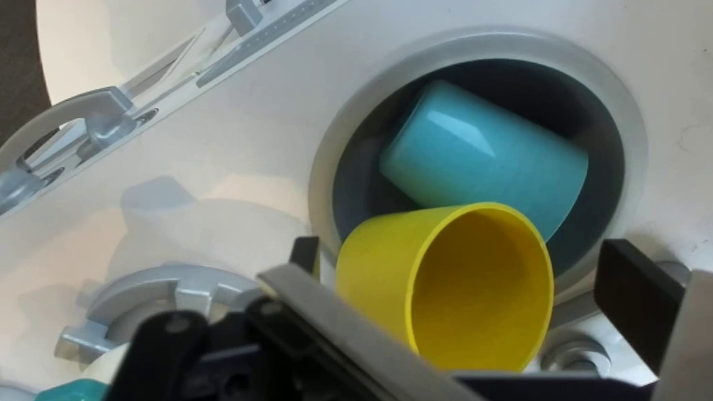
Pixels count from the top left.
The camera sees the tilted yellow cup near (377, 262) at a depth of 22.1 centimeters.
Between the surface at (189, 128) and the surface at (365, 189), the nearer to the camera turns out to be the surface at (189, 128).
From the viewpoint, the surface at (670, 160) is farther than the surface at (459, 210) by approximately 4.3 centimeters.
